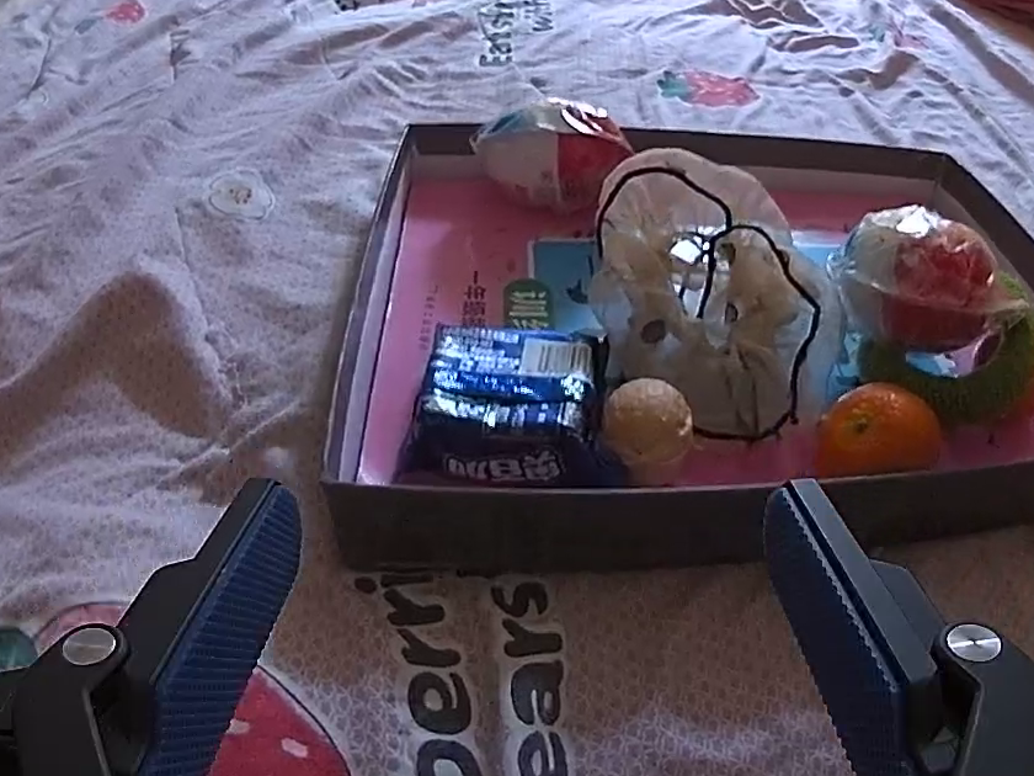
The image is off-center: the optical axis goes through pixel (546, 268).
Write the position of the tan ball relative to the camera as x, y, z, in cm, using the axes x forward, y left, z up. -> [21.5, -3.1, -3.7]
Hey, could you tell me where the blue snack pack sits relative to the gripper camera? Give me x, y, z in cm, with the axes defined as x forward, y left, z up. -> [22.3, 0.9, -3.3]
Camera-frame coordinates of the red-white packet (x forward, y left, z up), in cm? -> [33.3, -0.6, 5.9]
